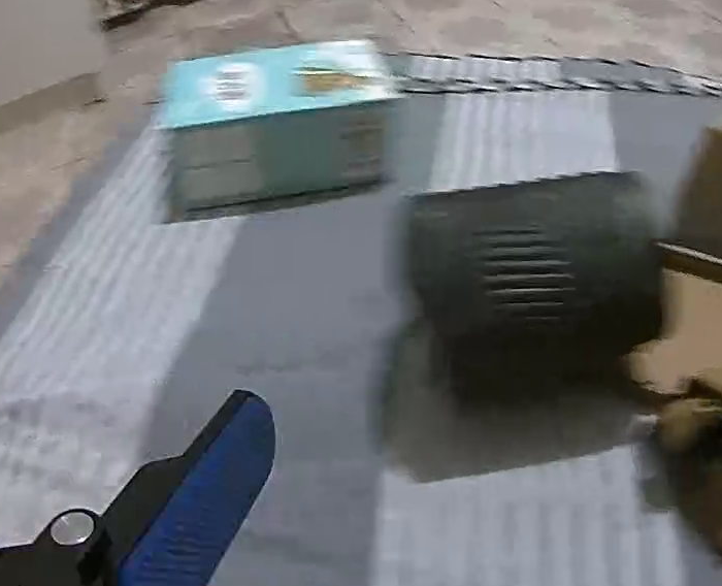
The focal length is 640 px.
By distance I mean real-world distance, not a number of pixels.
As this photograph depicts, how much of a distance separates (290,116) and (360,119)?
0.03 m

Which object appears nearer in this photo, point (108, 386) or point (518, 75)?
point (108, 386)

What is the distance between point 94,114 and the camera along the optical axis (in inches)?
57.50

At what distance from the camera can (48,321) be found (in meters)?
0.25

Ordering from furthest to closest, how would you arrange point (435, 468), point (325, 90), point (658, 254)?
point (325, 90), point (435, 468), point (658, 254)

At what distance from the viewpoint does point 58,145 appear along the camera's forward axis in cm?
137.4

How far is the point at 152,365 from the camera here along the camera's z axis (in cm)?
23.1

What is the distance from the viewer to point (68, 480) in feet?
0.64

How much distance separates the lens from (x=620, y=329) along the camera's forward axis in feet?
0.56

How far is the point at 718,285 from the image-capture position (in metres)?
0.22

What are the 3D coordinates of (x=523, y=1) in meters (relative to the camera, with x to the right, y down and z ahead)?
(0.463, -0.880, 1.739)

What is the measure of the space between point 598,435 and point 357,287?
0.359ft

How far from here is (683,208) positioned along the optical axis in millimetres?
240

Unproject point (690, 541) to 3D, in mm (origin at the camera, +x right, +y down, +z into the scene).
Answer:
(91, 76, 159)

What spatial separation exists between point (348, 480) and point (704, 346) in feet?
0.44

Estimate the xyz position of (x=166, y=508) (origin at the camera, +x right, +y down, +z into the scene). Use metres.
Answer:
(-0.028, 0.030, 0.083)

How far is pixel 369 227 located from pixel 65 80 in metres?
1.50

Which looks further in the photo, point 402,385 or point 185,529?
point 402,385

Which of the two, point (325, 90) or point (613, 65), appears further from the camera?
point (613, 65)

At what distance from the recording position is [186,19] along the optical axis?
6.132 ft

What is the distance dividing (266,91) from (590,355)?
190mm

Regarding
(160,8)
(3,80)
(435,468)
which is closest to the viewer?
(435,468)

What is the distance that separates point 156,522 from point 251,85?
9.65 inches
